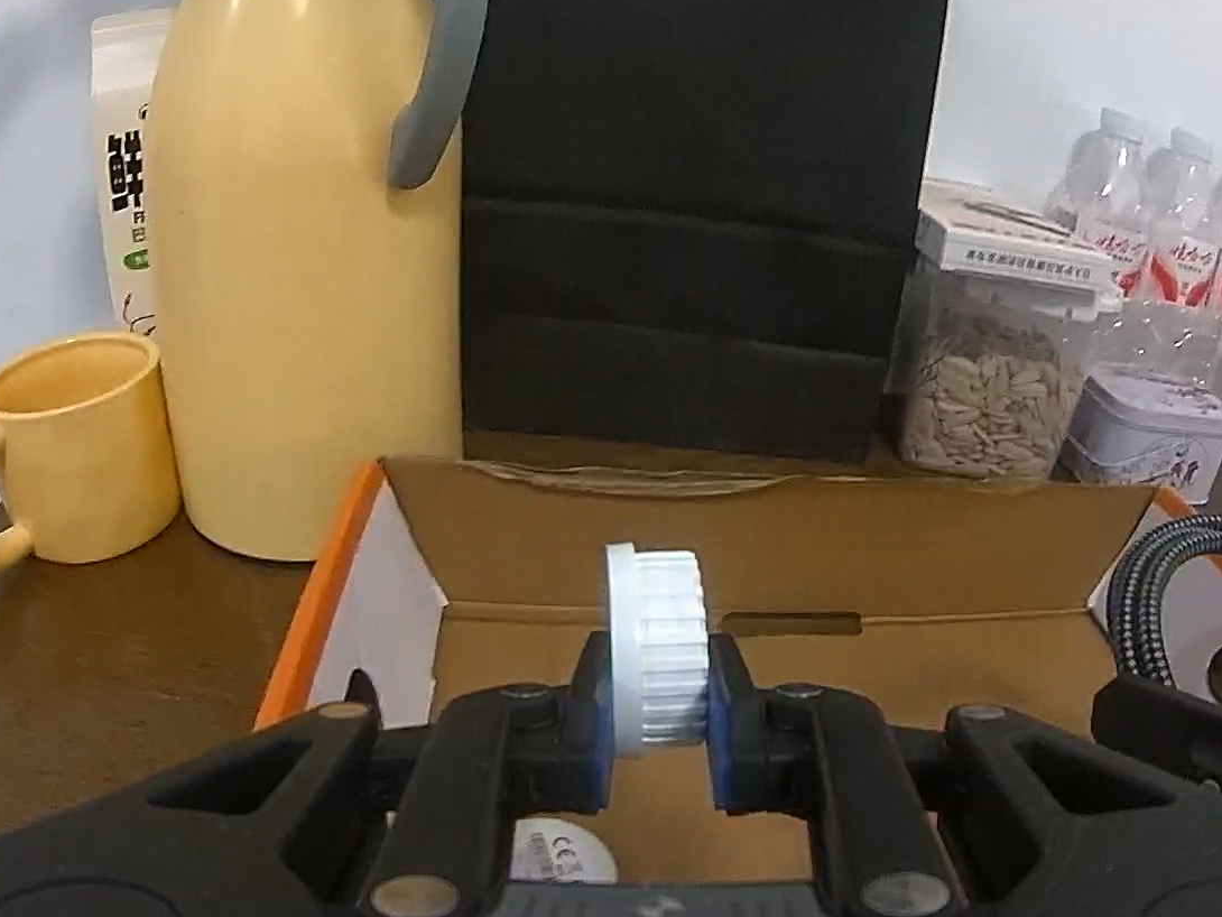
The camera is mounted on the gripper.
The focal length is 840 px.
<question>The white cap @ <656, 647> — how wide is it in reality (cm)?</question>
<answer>1.5</answer>
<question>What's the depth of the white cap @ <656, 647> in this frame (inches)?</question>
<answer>5.0</answer>
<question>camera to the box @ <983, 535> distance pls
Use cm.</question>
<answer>32.4</answer>
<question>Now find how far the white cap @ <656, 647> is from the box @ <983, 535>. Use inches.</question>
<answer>9.3</answer>
